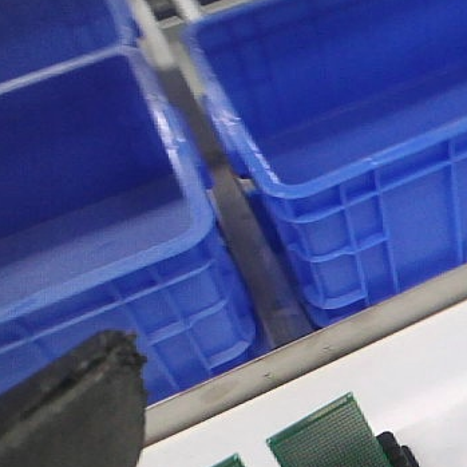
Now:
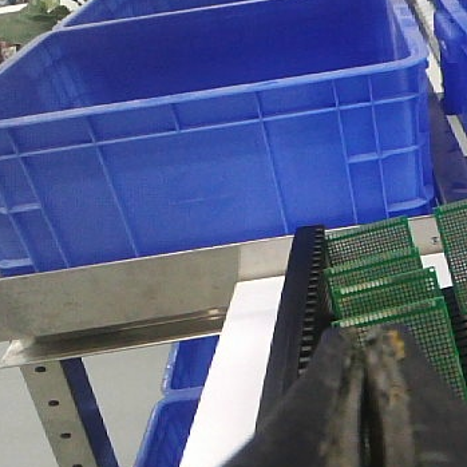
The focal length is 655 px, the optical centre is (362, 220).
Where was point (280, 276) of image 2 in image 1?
hidden
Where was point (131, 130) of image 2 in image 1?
out of view
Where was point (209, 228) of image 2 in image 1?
hidden
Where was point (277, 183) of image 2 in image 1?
hidden
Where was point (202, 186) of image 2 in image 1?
out of view
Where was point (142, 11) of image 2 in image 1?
out of view
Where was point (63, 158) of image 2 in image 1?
out of view
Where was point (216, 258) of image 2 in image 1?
out of view
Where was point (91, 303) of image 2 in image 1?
out of view
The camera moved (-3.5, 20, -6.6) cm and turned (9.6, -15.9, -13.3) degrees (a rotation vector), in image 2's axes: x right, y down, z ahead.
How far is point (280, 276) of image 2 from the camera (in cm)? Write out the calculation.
Same point in image 1: hidden, so can't triangulate
Estimated depth ≈ 60.5 cm
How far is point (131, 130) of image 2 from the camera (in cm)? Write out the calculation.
Same point in image 1: out of view, so can't triangulate
Estimated depth ≈ 53.6 cm
